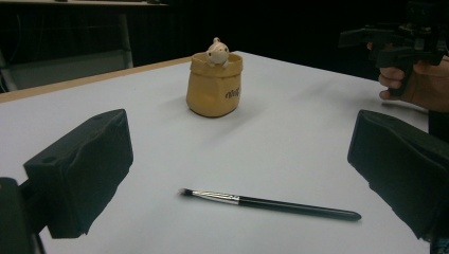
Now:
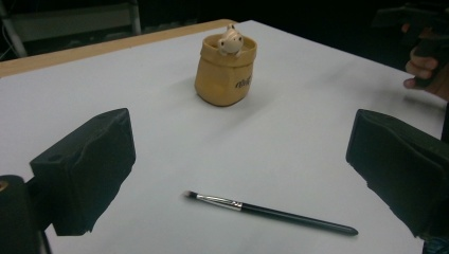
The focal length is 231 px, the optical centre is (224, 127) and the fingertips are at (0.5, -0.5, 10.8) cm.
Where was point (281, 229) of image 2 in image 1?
[281, 218]
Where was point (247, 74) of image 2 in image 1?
[235, 85]
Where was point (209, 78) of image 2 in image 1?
[199, 90]
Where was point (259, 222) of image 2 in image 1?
[259, 214]
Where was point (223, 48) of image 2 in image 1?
[211, 58]
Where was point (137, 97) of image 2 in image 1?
[131, 113]
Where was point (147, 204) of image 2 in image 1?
[143, 204]
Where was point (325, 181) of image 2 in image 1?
[321, 175]
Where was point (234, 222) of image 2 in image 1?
[233, 215]
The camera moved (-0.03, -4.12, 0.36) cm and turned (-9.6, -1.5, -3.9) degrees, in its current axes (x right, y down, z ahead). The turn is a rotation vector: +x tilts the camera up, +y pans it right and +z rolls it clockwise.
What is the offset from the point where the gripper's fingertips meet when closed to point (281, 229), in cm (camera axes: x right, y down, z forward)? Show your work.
Match in image 1: (281, 218)
Lens distortion: small
Without the rotation = (281, 218) rotated by (9.6, 1.5, 3.9) degrees = (280, 180)
Parallax in y = 180 - 229 = -49 px
Pixels from centre = 180 - 127 = 53 px
Depth = (focal length * move down - pixels from centre * move ahead) / parallax = (231 * (-4.12) - 53 * 0.36) / (-49) = (-951.72 - 19.08) / (-49) = -970.8 / (-49) = 19.8 cm
Right of the camera = (x - centre x) * depth / focal length = (281 - 224) * 19.8 / 231 = 4.9 cm
Down from the camera = (y - centre y) * depth / focal length = (229 - 127) * 19.8 / 231 = 8.7 cm
Offset = (right, down, depth) - fingertips = (4.9, 8.7, 19.8) - (0.5, -0.5, 10.8) = (4.4, 9.2, 9.0) cm
Between the fingers? no
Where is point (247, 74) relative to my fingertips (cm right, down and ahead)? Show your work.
Match in image 1: (235, 85)
Lens distortion: small
Without the rotation = (235, 85) rotated by (9.6, 1.5, 3.9) degrees = (246, 44)
Parallax in y = 44 - 74 = -30 px
Pixels from centre = 44 - 127 = -83 px
Depth = (focal length * move down - pixels from centre * move ahead) / parallax = (231 * (-4.12) - (-83) * 0.36) / (-30) = (-951.72 - (-29.88)) / (-30) = -921.84 / (-30) = 30.7 cm
Right of the camera = (x - centre x) * depth / focal length = (247 - 224) * 30.7 / 231 = 3.1 cm
Down from the camera = (y - centre y) * depth / focal length = (74 - 127) * 30.7 / 231 = -7.0 cm
Offset = (right, down, depth) - fingertips = (3.1, -7.0, 30.7) - (0.5, -0.5, 10.8) = (2.6, -6.5, 19.9) cm
Between the fingers? no
